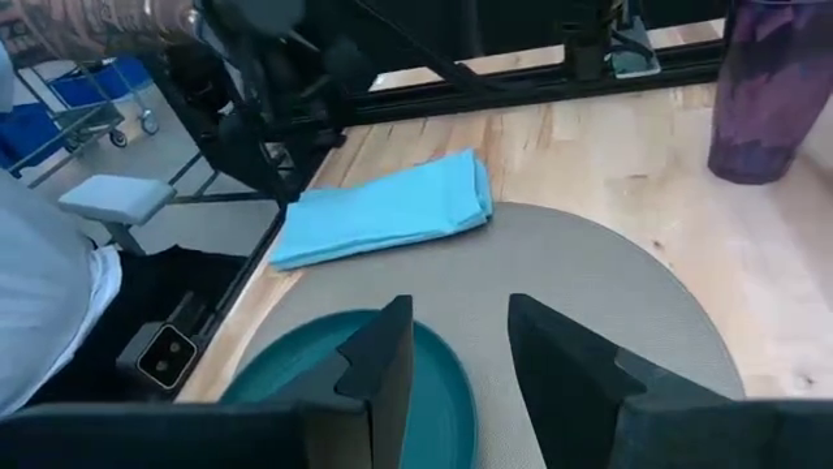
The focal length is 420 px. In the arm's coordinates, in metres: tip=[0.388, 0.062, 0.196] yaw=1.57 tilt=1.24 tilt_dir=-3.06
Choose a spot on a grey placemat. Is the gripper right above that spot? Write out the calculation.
Grey placemat: pixel (544, 254)
Where the gripper would land: below the image
Offset right in the image ≈ 0.059 m
Offset up in the image ≈ 0.208 m
Image right, in the arm's axes = (cos(yaw), sin(yaw)) = (cos(1.57), sin(1.57)) = (0.001, 1.000)
Image up, in the arm's axes = (-sin(yaw), cos(yaw)) = (-1.000, 0.001)
Move = offset right × image right + offset up × image up = 0.059 × (0.001, 1.000) + 0.208 × (-1.000, 0.001) = (-0.208, 0.059) m
Target = tip + move = (0.388, 0.062) + (-0.208, 0.059) = (0.180, 0.121) m
Length of the move = √((-0.208)² + 0.059²) = 0.216 m
Lined up (within 0.02 m)? 0.216 ≥ 0.02, so no
